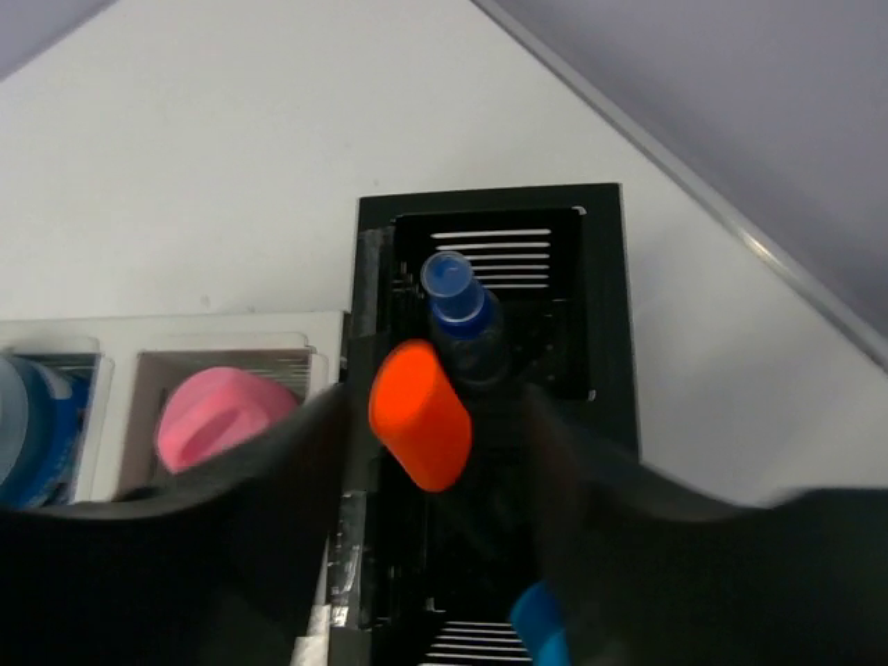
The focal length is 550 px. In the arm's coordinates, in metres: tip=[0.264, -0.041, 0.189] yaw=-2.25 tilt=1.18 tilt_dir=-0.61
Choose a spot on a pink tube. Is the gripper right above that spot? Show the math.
Pink tube: pixel (222, 416)
Where the gripper would land: (498, 451)
Offset right in the image ≈ -0.077 m
Offset up in the image ≈ 0.000 m
Image right, in the arm's axes = (cos(yaw), sin(yaw)) = (cos(-2.25), sin(-2.25)) = (-0.628, -0.778)
Image up, in the arm's axes = (-sin(yaw), cos(yaw)) = (0.778, -0.628)
Move = offset right * image right + offset up * image up = -0.077 * (-0.628, -0.778) + 0.000 * (0.778, -0.628) = (0.048, 0.060) m
Target = tip + move = (0.264, -0.041) + (0.048, 0.060) = (0.312, 0.019) m
Distance to move = sqrt(0.048^2 + 0.060^2) = 0.077 m
Lined up (within 0.02 m)? 0.077 >= 0.02, so no
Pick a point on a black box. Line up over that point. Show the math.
Black box: pixel (486, 194)
Where the gripper would land: (498, 451)
Offset right in the image ≈ 0.008 m (measured in the arm's xy plane; from this camera angle, the point appears left of the landing spot)
Offset up in the image ≈ 0.092 m
Image right, in the arm's axes = (cos(yaw), sin(yaw)) = (cos(-2.25), sin(-2.25)) = (-0.628, -0.778)
Image up, in the arm's axes = (-sin(yaw), cos(yaw)) = (0.778, -0.628)
Move = offset right * image right + offset up * image up = 0.008 * (-0.628, -0.778) + 0.092 * (0.778, -0.628) = (0.067, -0.064) m
Target = tip + move = (0.264, -0.041) + (0.067, -0.064) = (0.331, -0.105) m
Distance to move = sqrt(0.067^2 + (-0.064)^2) = 0.093 m
Lined up before moving (within 0.02 m)? 0.093 >= 0.02, so no
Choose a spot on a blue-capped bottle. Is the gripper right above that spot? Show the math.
Blue-capped bottle: pixel (455, 292)
Where the gripper would land: (498, 451)
Offset right in the image ≈ 0.000 m
Offset up in the image ≈ 0.041 m
Image right, in the arm's axes = (cos(yaw), sin(yaw)) = (cos(-2.25), sin(-2.25)) = (-0.628, -0.778)
Image up, in the arm's axes = (-sin(yaw), cos(yaw)) = (0.778, -0.628)
Move = offset right * image right + offset up * image up = 0.000 * (-0.628, -0.778) + 0.041 * (0.778, -0.628) = (0.032, -0.026) m
Target = tip + move = (0.264, -0.041) + (0.032, -0.026) = (0.296, -0.067) m
Distance to move = sqrt(0.032^2 + (-0.026)^2) = 0.041 m
Lined up (within 0.02 m)? 0.041 >= 0.02, so no
